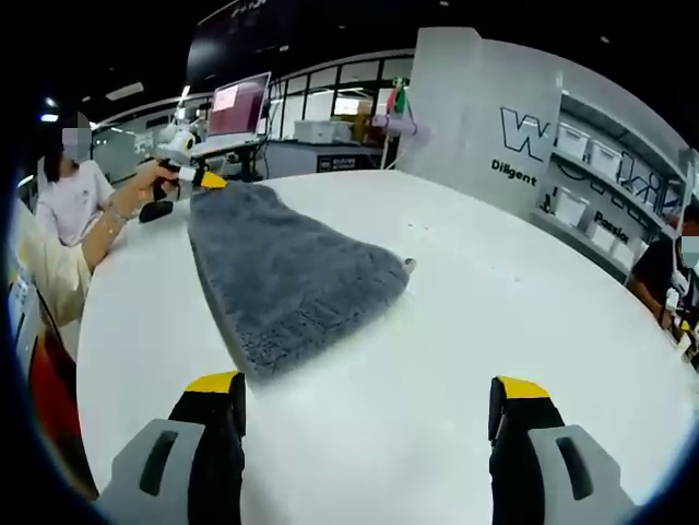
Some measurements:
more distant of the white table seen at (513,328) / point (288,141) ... point (288,141)
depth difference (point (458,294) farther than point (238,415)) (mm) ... 207
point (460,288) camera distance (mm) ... 294
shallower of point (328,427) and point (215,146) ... point (328,427)
